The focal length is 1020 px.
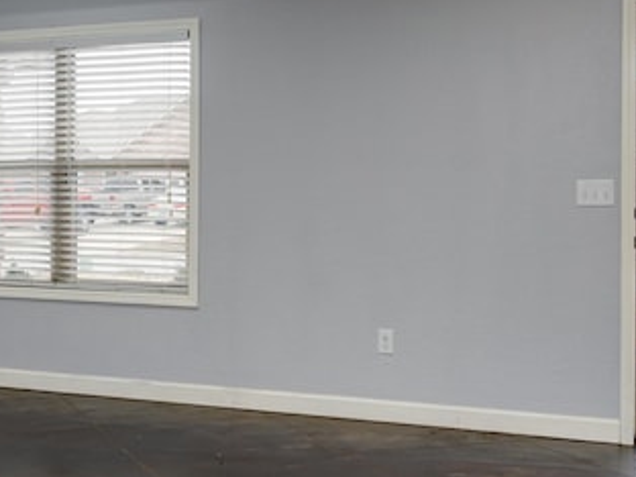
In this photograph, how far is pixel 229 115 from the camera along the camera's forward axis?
532cm

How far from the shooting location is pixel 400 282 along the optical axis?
5038 mm

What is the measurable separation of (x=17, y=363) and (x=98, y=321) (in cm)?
60

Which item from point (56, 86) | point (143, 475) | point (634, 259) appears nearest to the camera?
point (143, 475)

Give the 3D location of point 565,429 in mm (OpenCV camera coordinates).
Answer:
(1120, 870, 4792)

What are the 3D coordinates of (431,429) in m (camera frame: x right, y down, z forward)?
(0.53, 0.90, 4.91)

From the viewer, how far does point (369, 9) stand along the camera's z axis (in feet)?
16.7

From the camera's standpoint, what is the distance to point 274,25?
5.23 m

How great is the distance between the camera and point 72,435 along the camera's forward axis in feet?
15.0

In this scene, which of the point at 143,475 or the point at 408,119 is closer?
the point at 143,475

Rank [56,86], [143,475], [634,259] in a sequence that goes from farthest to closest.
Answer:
[56,86]
[634,259]
[143,475]

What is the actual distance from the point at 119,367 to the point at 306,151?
1.59 m

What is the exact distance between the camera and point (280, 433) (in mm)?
4732

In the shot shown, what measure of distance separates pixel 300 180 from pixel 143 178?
3.04 ft

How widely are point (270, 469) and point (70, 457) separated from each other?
84cm

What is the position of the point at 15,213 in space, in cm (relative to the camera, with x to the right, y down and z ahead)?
(-177, -15, 583)

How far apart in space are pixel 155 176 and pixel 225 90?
615 millimetres

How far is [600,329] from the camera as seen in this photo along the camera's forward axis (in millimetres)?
4756

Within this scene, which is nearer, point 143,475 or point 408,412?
point 143,475

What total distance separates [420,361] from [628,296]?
0.99 meters

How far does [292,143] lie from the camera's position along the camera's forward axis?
17.1 feet

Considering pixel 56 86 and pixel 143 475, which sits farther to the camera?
pixel 56 86

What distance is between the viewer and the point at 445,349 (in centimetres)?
498
